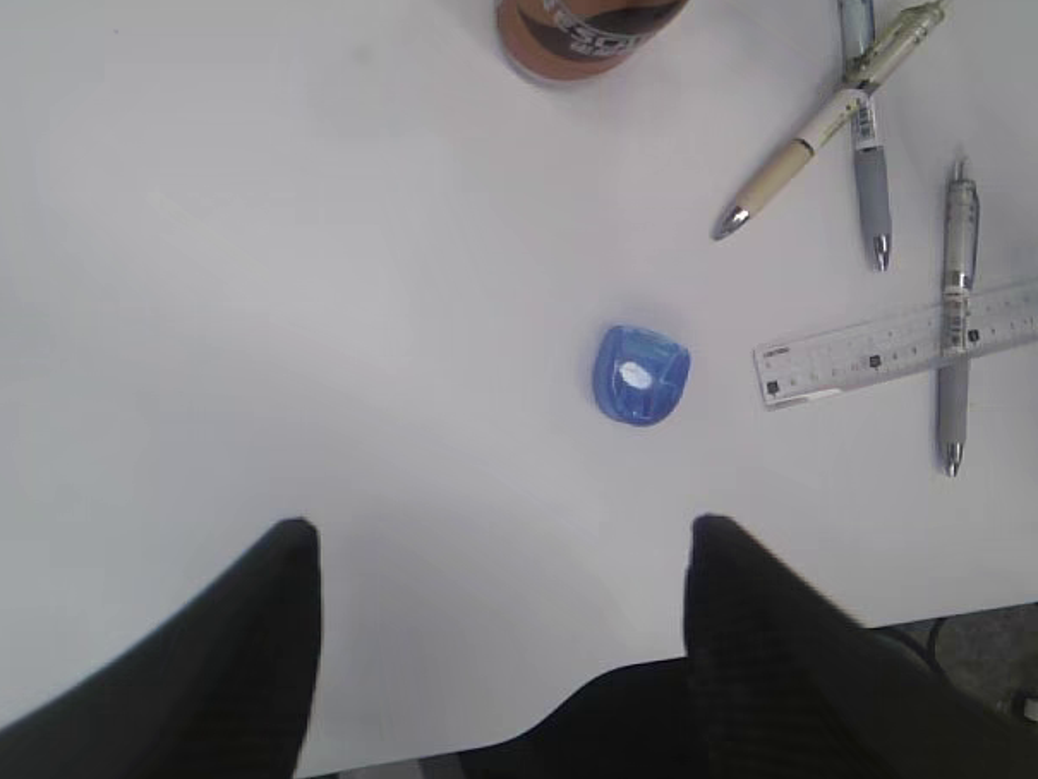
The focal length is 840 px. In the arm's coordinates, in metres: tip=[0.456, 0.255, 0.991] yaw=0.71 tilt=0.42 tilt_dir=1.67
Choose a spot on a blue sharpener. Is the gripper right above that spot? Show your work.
Blue sharpener: at (642, 376)
Spot straight below the gripper: (359, 416)
Error right in the picture ≈ 0.115 m
Error up in the picture ≈ 0.017 m
Picture right, in the arm's axes = (cos(yaw), sin(yaw)) = (cos(0.71), sin(0.71)) = (0.758, 0.652)
Picture up, in the arm's axes = (-sin(yaw), cos(yaw)) = (-0.652, 0.758)
Move = error right · picture right + error up · picture up = 0.115 · (0.758, 0.652) + 0.017 · (-0.652, 0.758) = (0.076, 0.088) m
Goal = tip + move = (0.456, 0.255) + (0.076, 0.088) = (0.532, 0.343) m
Length of the move = √(0.076² + 0.088²) = 0.116 m
Lined up (within 0.02 m)? 0.116 ≥ 0.02, so no
